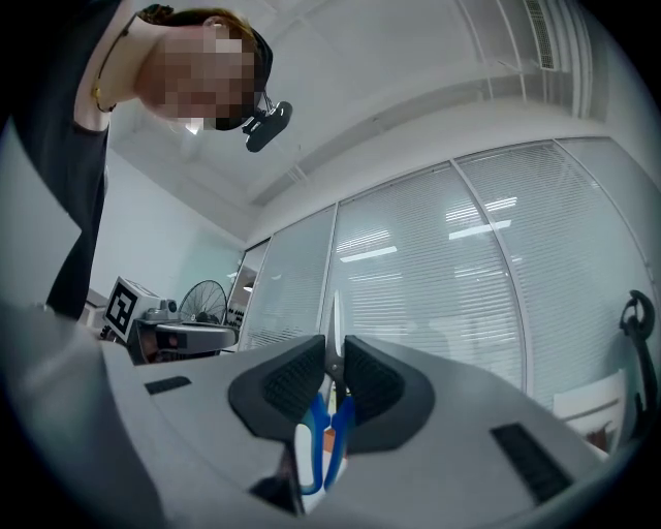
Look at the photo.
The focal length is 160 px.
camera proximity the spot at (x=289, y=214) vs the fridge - Fridge not found
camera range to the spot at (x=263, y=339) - 125.6 cm
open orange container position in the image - No open orange container in view
